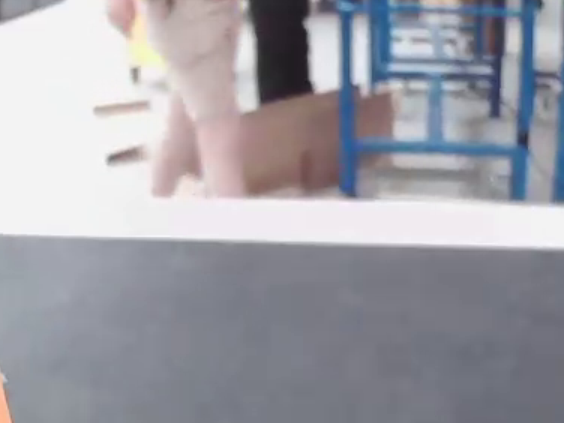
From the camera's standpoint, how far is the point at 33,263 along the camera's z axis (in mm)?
978

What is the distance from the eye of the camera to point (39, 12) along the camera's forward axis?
833.8 cm

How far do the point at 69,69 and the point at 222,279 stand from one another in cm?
568.9

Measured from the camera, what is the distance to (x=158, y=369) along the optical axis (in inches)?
29.10

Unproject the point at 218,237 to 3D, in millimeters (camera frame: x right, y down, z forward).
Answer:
(-80, 33, 1039)

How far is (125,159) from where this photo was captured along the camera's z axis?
420.2cm

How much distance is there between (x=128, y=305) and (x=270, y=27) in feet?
9.426

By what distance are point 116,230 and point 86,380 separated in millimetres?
376

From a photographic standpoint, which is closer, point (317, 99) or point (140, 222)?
point (140, 222)

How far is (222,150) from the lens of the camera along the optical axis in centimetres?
275.8

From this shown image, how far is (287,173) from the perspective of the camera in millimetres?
3441

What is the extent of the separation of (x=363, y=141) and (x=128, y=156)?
1.330 m

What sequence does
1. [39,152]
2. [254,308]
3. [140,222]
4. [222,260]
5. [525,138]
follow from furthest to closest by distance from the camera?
[39,152] → [525,138] → [140,222] → [222,260] → [254,308]

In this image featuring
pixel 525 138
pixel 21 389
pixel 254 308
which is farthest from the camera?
pixel 525 138

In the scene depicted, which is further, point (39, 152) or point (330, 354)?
point (39, 152)

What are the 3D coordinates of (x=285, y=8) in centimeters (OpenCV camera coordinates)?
(1.3, -89.3, 353.1)

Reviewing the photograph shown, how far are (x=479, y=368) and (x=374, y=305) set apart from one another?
157mm

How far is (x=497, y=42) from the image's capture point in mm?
4561

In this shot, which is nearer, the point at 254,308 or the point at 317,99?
the point at 254,308

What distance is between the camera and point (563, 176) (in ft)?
10.681

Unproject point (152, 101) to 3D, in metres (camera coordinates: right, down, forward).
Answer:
(-0.832, -0.712, 5.221)

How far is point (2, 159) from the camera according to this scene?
429.7cm

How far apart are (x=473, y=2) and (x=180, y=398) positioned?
3174mm
